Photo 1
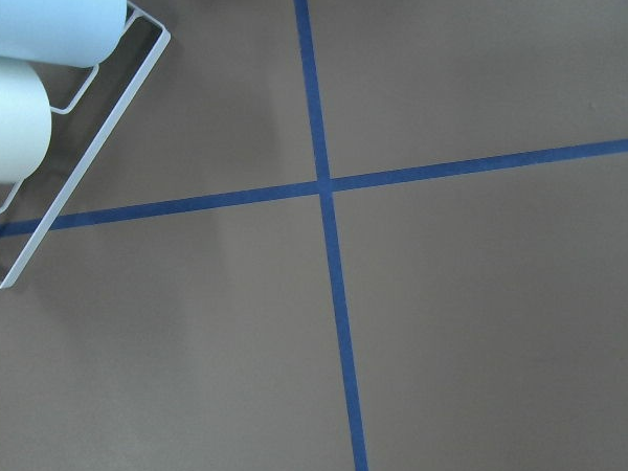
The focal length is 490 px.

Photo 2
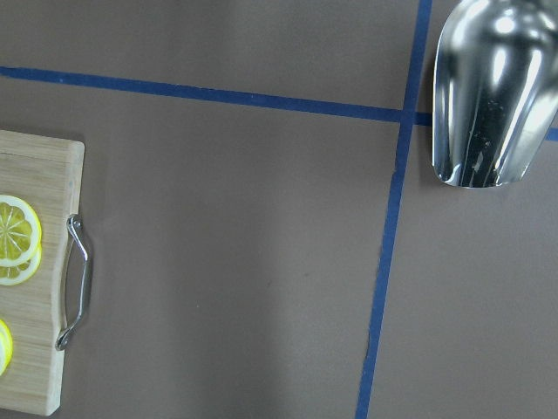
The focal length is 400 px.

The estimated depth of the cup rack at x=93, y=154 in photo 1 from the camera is 358 millimeters.
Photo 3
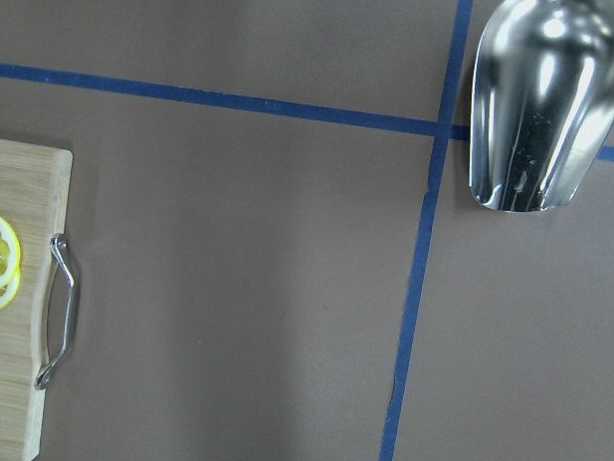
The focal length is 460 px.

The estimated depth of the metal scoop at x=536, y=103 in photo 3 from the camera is 294 millimeters.
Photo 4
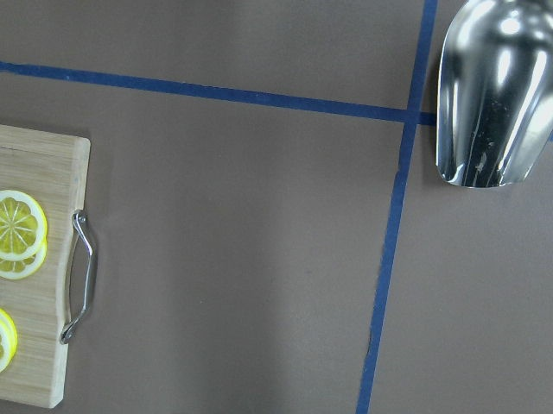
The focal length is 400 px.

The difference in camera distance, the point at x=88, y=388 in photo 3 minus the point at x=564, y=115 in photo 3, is 62 millimeters.
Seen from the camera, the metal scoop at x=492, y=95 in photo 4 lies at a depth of 291 millimeters.
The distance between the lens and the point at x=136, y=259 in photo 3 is 344 millimeters.
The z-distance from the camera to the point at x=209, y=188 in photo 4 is 338 millimeters.
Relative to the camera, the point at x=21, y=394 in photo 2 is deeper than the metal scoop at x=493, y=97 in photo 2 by 55 millimeters.
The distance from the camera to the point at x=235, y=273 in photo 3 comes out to 341 millimeters.
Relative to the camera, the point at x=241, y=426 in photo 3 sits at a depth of 351 millimeters.
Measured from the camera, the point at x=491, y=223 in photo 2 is 326 millimeters away.
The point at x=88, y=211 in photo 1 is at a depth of 362 millimeters.
